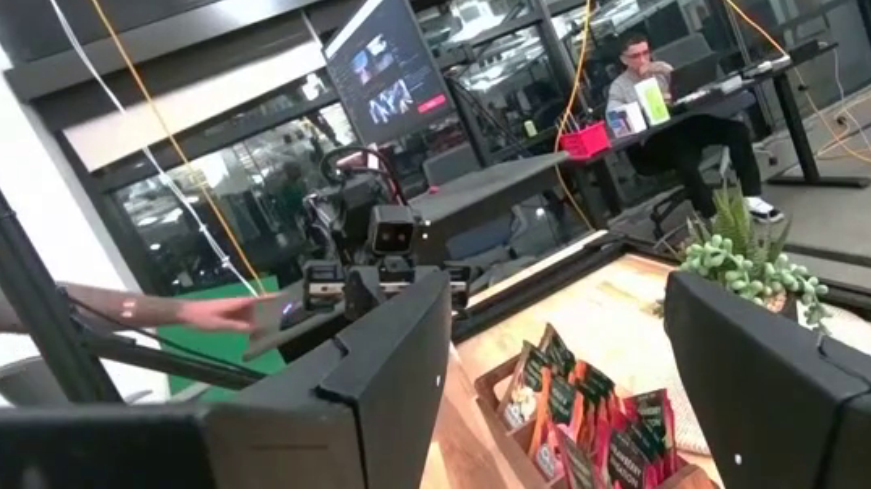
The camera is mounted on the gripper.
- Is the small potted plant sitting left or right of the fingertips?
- right
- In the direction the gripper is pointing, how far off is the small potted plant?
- 0.264 metres
